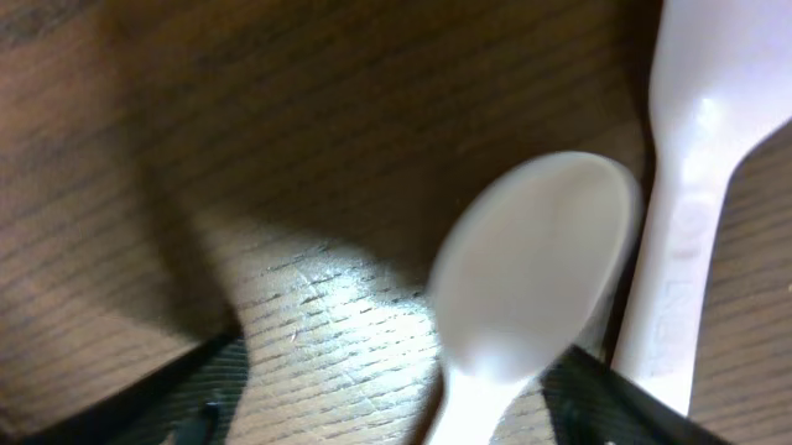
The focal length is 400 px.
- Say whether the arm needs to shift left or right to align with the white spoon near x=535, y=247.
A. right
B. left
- A. right
